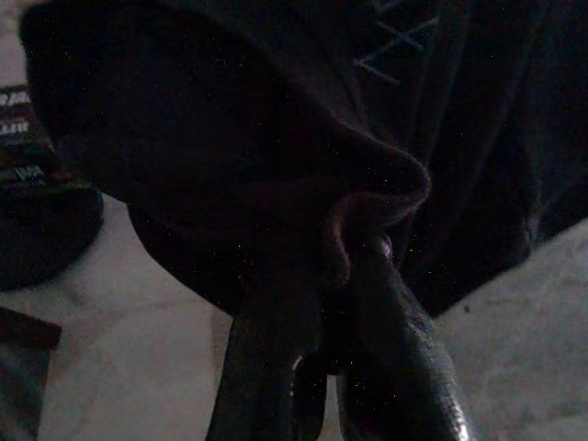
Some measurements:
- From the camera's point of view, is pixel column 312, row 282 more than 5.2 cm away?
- Yes.
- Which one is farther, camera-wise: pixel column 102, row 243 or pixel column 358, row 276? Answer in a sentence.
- Of the pair pixel column 102, row 243 and pixel column 358, row 276, the one farther out is pixel column 102, row 243.
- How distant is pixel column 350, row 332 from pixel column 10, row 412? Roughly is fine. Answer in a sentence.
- The direct distance between pixel column 10, row 412 and pixel column 350, row 332 works out to 79 cm.
